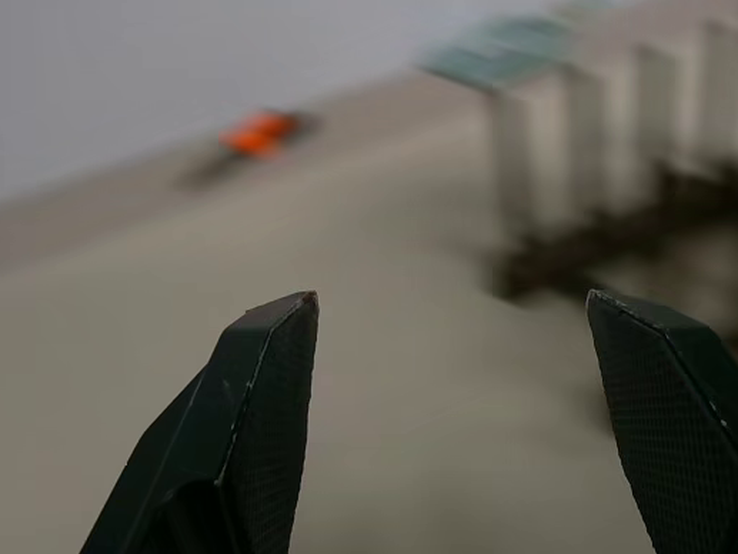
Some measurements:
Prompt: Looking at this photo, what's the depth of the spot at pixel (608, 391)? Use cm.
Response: 9 cm

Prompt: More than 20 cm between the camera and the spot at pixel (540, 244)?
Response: yes

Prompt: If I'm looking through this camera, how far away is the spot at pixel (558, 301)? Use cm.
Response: 26 cm

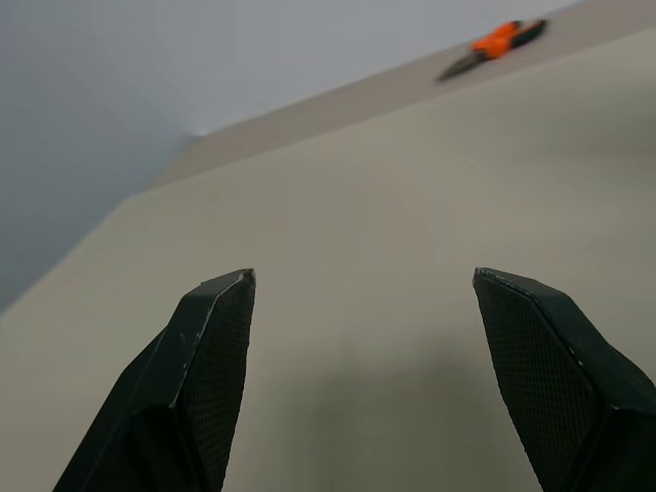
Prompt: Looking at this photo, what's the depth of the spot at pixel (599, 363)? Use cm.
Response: 6 cm

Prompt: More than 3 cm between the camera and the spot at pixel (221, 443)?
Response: yes

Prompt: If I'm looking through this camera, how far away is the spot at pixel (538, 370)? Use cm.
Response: 7 cm

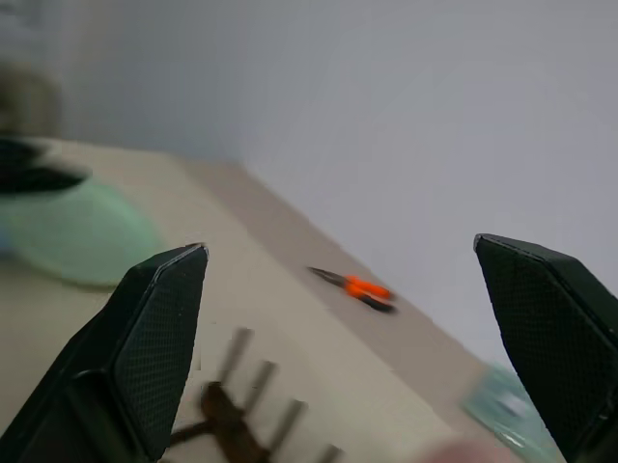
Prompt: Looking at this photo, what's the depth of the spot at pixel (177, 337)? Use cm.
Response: 8 cm

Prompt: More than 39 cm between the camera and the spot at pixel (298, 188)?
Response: yes

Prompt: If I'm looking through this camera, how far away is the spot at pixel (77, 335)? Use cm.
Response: 6 cm

